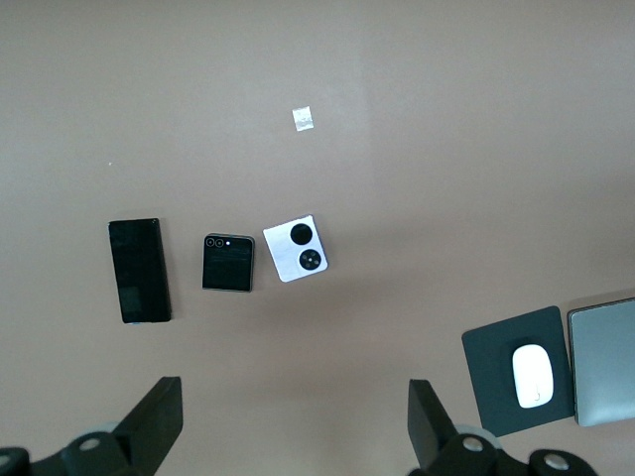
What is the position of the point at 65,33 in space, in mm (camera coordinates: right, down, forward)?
(-335, -276, 502)

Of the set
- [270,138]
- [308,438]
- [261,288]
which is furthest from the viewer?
[308,438]

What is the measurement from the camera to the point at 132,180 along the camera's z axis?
0.55m

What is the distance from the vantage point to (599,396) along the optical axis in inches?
24.93

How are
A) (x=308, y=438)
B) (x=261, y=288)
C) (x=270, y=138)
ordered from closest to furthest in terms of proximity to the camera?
(x=270, y=138)
(x=261, y=288)
(x=308, y=438)

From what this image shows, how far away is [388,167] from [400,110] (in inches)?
3.13

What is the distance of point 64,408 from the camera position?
612 mm

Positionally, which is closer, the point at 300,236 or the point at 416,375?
the point at 300,236

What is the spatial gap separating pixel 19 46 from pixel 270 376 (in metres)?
0.58

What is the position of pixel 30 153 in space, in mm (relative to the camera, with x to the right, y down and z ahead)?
(-406, -125, 532)

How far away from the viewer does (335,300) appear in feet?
1.94

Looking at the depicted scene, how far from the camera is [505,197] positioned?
56.8 cm

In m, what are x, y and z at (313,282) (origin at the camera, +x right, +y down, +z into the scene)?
(-0.012, 0.060, 0.586)

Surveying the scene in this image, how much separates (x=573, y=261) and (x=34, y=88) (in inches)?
32.21

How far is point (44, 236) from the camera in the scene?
21.94 inches

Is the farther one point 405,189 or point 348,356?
point 348,356

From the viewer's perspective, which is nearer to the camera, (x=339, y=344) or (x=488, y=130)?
(x=488, y=130)

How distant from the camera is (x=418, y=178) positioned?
0.56 m

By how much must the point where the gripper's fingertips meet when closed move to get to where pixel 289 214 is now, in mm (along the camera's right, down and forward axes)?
(-36, -103, 400)

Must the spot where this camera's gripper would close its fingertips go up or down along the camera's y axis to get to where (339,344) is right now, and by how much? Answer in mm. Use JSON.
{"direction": "down", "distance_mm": 99}

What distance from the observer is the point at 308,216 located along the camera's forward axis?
1.836 feet

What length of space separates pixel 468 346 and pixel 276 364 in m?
0.31

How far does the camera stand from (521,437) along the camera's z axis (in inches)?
25.62

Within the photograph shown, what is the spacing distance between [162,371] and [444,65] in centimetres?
62.1

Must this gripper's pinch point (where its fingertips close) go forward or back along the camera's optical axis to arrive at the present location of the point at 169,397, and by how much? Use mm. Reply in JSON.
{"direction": "back", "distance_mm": 27}

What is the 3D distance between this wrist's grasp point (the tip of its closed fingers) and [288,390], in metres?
0.49

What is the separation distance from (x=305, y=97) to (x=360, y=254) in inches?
9.37
